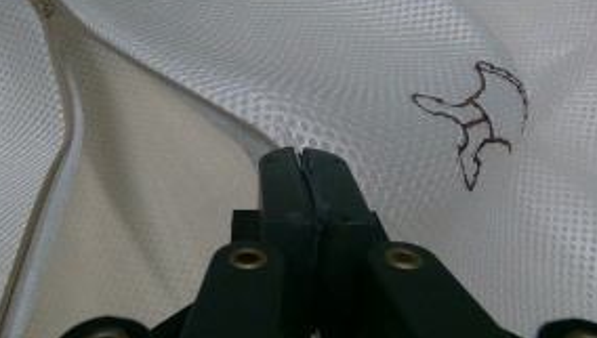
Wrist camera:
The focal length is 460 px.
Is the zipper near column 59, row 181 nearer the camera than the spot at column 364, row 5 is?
Yes
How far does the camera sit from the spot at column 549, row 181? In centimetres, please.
The depth is 23.5 centimetres.
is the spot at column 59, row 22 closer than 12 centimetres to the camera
No
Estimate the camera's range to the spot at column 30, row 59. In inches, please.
Somewhere near 7.9 inches.
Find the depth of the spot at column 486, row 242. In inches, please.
Somewhere near 8.6 inches.
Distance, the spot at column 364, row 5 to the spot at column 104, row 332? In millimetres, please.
About 245 millimetres, straight-line.
